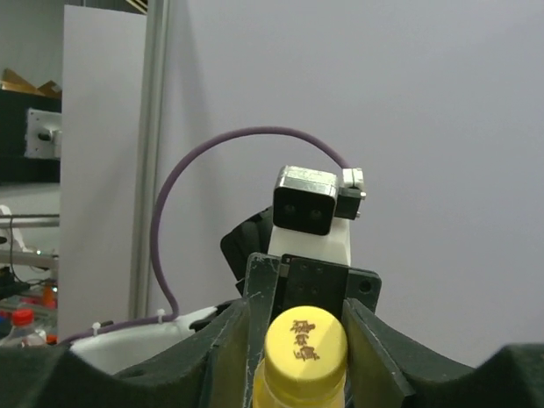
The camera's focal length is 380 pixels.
i need the depth for the untouched yellow cap near (307,338)
Report lengths in inches.
4.8 inches
